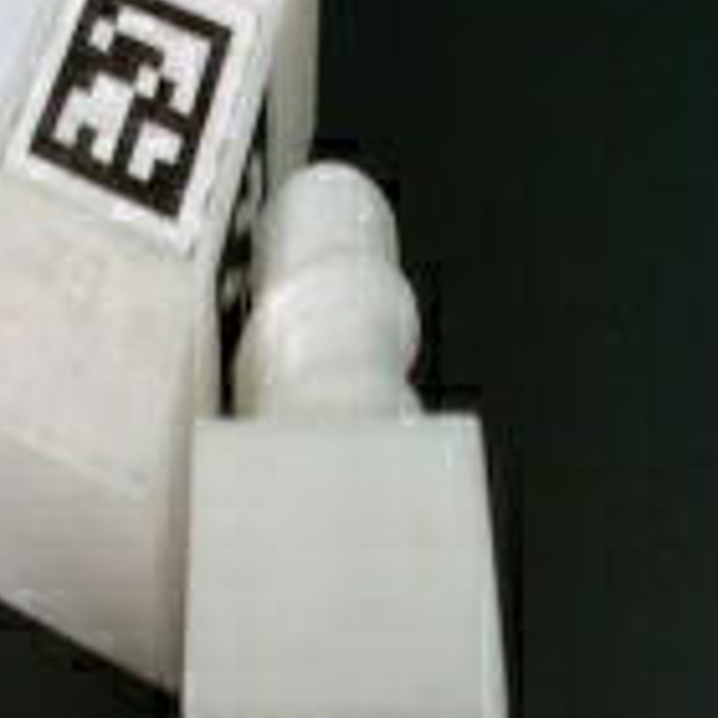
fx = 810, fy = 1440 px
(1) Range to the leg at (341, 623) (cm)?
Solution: 7.3 centimeters.
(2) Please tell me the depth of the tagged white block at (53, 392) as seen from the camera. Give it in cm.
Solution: 8.3 centimeters.
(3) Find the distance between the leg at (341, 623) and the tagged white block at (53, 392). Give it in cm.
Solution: 3.4 centimeters.
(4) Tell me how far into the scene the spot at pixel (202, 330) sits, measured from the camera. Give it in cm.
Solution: 9.0 centimeters.
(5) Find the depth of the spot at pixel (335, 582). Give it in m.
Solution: 0.074 meters.
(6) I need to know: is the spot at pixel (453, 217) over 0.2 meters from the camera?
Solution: No.
